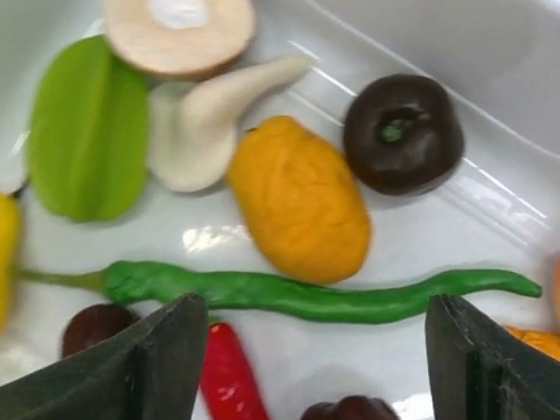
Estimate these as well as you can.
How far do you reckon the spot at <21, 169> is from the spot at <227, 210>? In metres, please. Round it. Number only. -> 0.11
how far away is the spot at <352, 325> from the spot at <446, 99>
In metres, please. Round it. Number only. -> 0.13
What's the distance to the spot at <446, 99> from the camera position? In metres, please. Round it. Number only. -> 0.28
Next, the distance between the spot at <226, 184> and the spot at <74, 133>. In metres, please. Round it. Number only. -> 0.08
